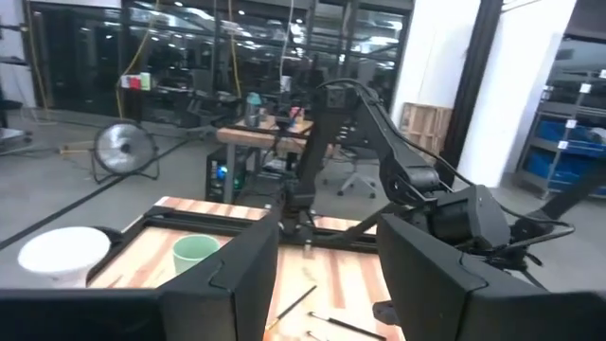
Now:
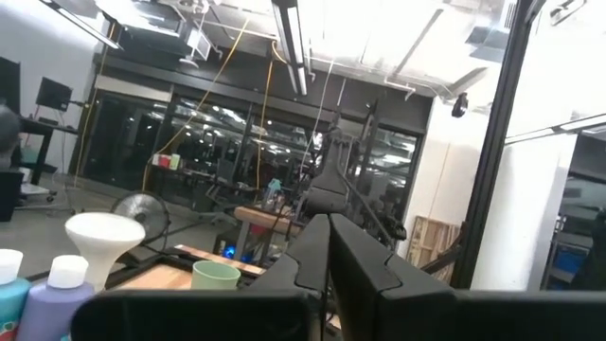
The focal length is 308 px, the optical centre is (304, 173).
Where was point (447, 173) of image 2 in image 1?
[436, 53]
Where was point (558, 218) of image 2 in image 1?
[545, 88]
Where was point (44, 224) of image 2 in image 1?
[33, 168]
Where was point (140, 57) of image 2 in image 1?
out of view
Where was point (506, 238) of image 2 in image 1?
[492, 115]
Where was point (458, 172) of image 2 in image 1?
[448, 50]
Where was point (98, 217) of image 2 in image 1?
[53, 240]
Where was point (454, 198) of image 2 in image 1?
[444, 79]
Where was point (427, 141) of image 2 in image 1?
[414, 18]
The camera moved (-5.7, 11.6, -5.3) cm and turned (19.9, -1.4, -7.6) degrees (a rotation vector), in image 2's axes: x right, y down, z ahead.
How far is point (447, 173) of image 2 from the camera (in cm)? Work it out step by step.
Same point in image 1: (436, 53)
Lens distortion: small
With the camera's turn undone = (436, 53) rotated by (-19.9, 1.4, 7.6) degrees = (444, 182)
Disparity in y = 182 - 173 = 9 px, too small to triangulate
Depth by eye ~ 455.5 cm
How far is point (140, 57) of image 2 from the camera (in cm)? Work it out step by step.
Same point in image 1: out of view, so can't triangulate
Depth by eye ~ 471.4 cm
